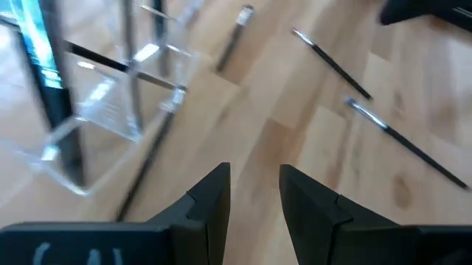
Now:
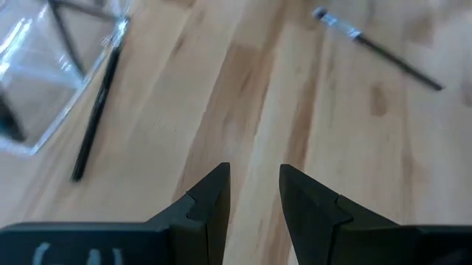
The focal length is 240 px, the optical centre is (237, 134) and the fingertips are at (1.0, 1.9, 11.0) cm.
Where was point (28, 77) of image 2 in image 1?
[100, 127]
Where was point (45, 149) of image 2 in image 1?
[97, 193]
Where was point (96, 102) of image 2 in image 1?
[145, 157]
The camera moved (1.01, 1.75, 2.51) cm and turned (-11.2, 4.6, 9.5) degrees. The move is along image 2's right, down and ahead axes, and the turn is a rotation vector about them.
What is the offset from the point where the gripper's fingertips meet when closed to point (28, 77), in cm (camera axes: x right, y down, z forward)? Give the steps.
In image 1: (100, 127)
Lens distortion: small
Without the rotation = (100, 127) rotated by (11.2, -4.6, -9.5) degrees = (67, 104)
Disparity in x = 67 - 28 = 39 px
Pixels from centre = 67 - 237 = -170 px
Depth = (focal length * move right - pixels from centre * move ahead) / disparity = (240 * 1.01 - (-170) * 2.51) / 39 = (242.4 - (-426.7)) / 39 = 669.1 / 39 = 17.2 cm
Right of the camera ≈ -15.2 cm
Down from the camera ≈ -4.2 cm
From the fingertips = (right, down, depth) - fingertips = (-15.2, -4.2, 17.2) - (1.0, 1.9, 11.0) = (-16.2, -6.1, 6.2) cm
Would closing now pinch that exact spot? no
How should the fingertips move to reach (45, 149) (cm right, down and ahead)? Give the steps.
In image 1: (97, 193)
Lens distortion: small
Without the rotation = (97, 193) rotated by (11.2, -4.6, -9.5) degrees = (84, 171)
Disparity in x = 84 - 45 = 39 px
Pixels from centre = 84 - 237 = -153 px
Depth = (focal length * move right - pixels from centre * move ahead) / disparity = (240 * 1.01 - (-153) * 2.51) / 39 = (242.4 - (-384.03)) / 39 = 626.43 / 39 = 16.1 cm
Right of the camera ≈ -13.1 cm
Down from the camera ≈ 1.0 cm
From the fingertips = (right, down, depth) - fingertips = (-13.1, 1.0, 16.1) - (1.0, 1.9, 11.0) = (-14.1, -0.9, 5.1) cm
Would closing now pinch that exact spot? no
